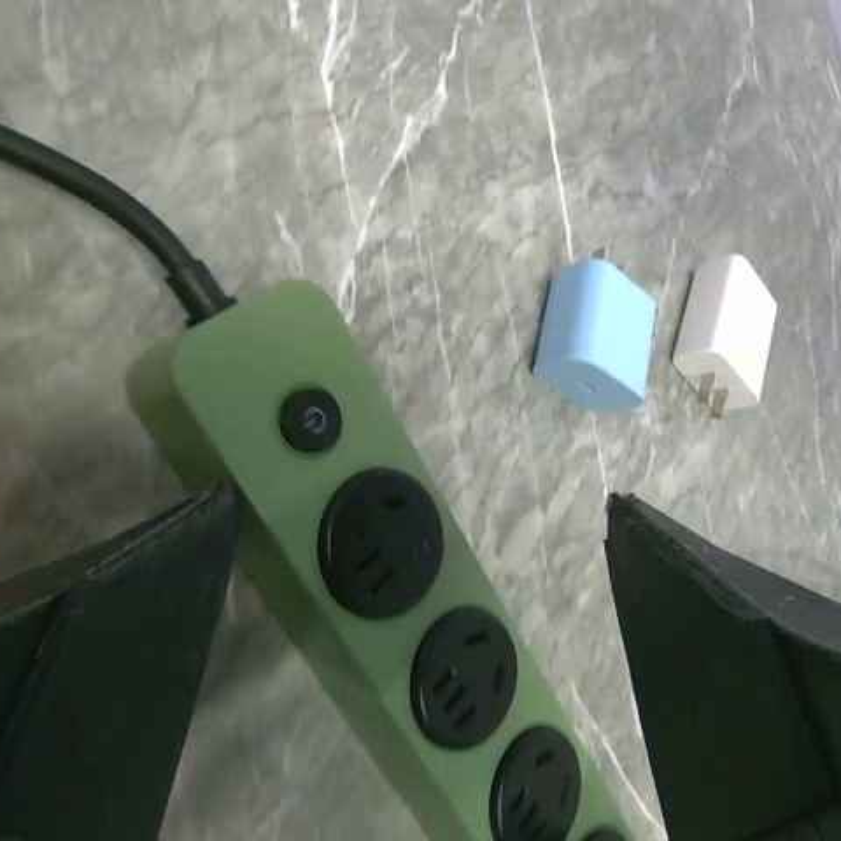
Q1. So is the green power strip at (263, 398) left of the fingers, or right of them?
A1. left

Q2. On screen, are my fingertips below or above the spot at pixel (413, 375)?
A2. below

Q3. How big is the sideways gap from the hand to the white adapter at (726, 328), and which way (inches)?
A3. right: 5.1 inches

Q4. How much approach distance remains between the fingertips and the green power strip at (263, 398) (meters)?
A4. 0.020 meters

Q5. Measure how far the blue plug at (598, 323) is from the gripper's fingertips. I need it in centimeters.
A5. 12.2 centimeters

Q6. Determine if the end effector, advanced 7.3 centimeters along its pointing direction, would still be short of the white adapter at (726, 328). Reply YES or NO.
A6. YES

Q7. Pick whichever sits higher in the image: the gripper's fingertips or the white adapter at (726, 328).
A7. the white adapter at (726, 328)

